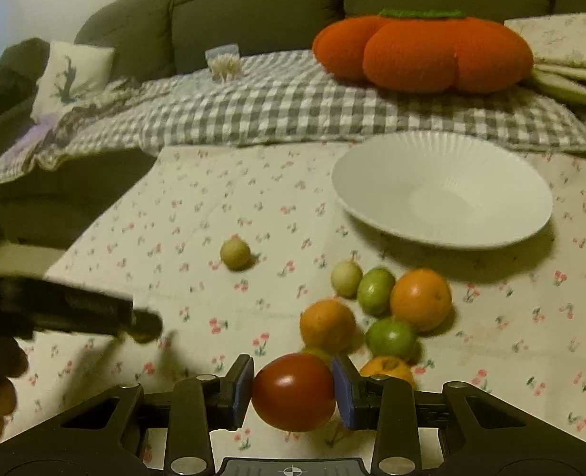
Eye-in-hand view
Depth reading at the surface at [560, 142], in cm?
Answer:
35.9 centimetres or so.
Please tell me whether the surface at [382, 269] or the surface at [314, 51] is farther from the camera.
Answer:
The surface at [314, 51] is the farther one.
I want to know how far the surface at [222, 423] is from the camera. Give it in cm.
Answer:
It's roughly 8.9 centimetres from the lens.
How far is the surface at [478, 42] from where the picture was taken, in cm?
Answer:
Roughly 38.0 centimetres.
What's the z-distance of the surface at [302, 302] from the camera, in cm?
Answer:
26.4 centimetres from the camera.
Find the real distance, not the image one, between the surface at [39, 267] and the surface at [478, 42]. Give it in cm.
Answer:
I get 133.7 centimetres.
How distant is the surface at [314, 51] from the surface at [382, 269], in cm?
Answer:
They're about 45.9 centimetres apart.
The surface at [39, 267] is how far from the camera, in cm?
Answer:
I'd estimate 100.4 centimetres.
